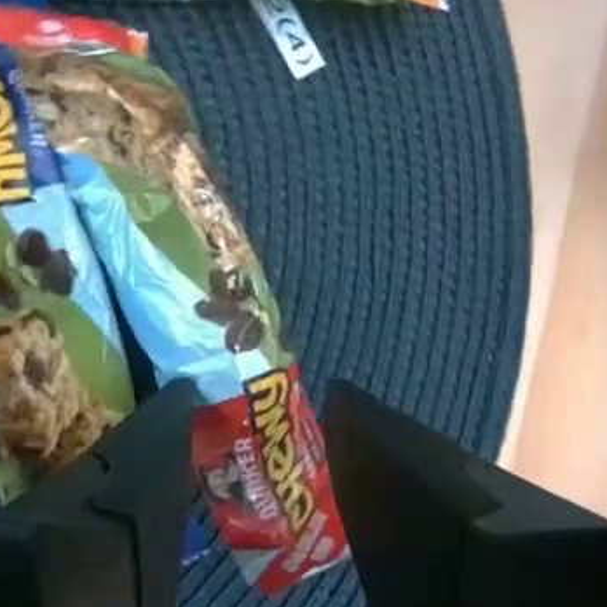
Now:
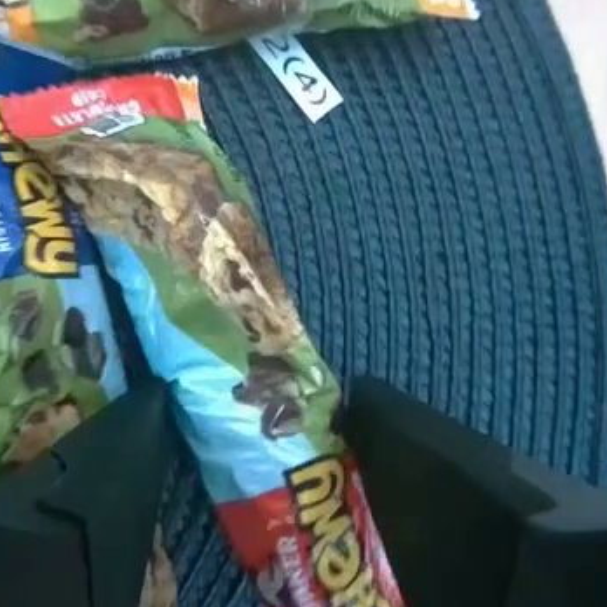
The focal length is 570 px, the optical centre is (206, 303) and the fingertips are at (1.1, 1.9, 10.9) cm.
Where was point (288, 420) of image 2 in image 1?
[247, 336]
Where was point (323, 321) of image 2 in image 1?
[286, 254]
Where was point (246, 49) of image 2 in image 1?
[246, 4]
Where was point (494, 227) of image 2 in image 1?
[435, 193]
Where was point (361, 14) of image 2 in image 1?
out of view
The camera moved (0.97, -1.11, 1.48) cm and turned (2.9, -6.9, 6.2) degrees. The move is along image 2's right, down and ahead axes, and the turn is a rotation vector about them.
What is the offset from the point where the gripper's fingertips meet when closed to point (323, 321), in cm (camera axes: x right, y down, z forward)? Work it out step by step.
Same point in image 1: (286, 254)
Lens distortion: small
Without the rotation = (286, 254) rotated by (-2.9, 6.9, -6.2) degrees = (353, 270)
Parallax in y = 270 - 321 = -51 px
Pixels from centre = 270 - 303 = -33 px
Depth = (focal length * move down - pixels from centre * move ahead) / parallax = (570 * (-1.11) - (-33) * 1.48) / (-51) = (-632.7 - (-48.84)) / (-51) = -583.86 / (-51) = 11.4 cm
Right of the camera = (x - centre x) * depth / focal length = (323 - 206) * 11.4 / 570 = 2.3 cm
Down from the camera = (y - centre y) * depth / focal length = (321 - 303) * 11.4 / 570 = 0.4 cm
Offset = (right, down, depth) - fingertips = (2.3, 0.4, 11.4) - (1.1, 1.9, 10.9) = (1.2, -1.5, 0.5) cm
Between the fingers? maybe
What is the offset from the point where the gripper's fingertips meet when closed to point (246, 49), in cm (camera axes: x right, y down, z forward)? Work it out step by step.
Same point in image 1: (246, 4)
Lens distortion: small
Without the rotation = (246, 4) rotated by (-2.9, 6.9, -6.2) degrees = (283, 30)
Parallax in x = 283 - 246 = 37 px
Pixels from centre = 283 - 206 = 77 px
Depth = (focal length * move right - pixels from centre * move ahead) / parallax = (570 * 0.97 - 77 * 1.48) / 37 = (552.9 - 113.96) / 37 = 438.94 / 37 = 11.9 cm
Right of the camera = (x - centre x) * depth / focal length = (246 - 206) * 11.9 / 570 = 0.8 cm
Down from the camera = (y - centre y) * depth / focal length = (49 - 303) * 11.9 / 570 = -5.3 cm
Offset = (right, down, depth) - fingertips = (0.8, -5.3, 11.9) - (1.1, 1.9, 10.9) = (-0.3, -7.2, 1.0) cm
Between the fingers? no
